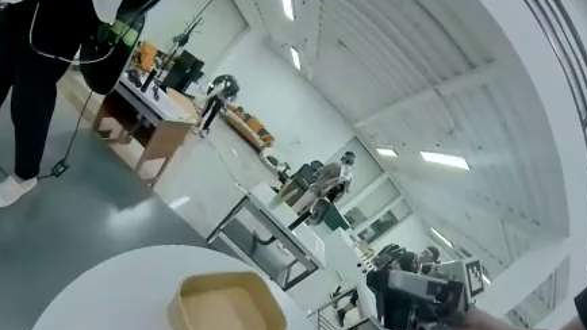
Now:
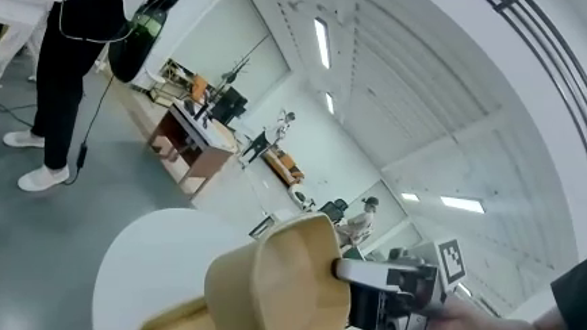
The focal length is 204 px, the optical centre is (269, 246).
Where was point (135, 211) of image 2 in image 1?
[87, 217]
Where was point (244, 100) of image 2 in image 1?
[200, 63]
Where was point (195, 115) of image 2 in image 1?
[142, 86]
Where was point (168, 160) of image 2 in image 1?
[119, 143]
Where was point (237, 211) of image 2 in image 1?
[207, 188]
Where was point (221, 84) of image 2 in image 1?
[172, 49]
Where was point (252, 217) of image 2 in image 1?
[224, 191]
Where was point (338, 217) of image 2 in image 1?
[315, 178]
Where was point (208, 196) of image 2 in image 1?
[173, 178]
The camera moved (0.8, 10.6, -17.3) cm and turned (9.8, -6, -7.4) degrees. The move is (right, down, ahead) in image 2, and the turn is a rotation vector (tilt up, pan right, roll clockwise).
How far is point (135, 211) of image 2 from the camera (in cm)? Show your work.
Same point in image 1: (87, 217)
Lens distortion: too large to triangulate
Depth by eye ≈ 110.3 cm
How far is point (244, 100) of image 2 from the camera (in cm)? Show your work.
Same point in image 1: (200, 63)
Lens distortion: too large to triangulate
Depth by eye ≈ 436.0 cm
